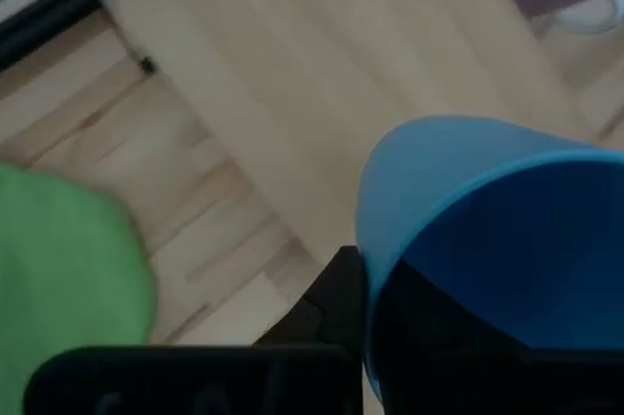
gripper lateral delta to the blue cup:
6.4 cm right
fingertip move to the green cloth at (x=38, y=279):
23.5 cm left; 10.8 cm down; 17.5 cm forward
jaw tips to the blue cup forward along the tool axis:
3.0 cm
